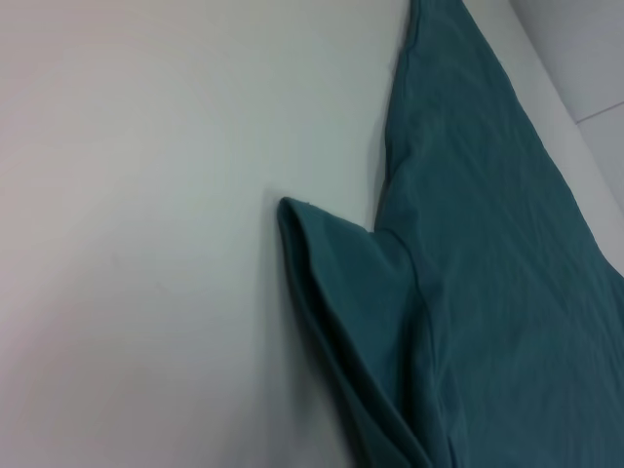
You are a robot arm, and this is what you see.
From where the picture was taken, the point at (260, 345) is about two hundred two millimetres away.
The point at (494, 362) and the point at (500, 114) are three hundred seventeen millimetres apart.
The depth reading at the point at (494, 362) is three hundred fifty-nine millimetres.
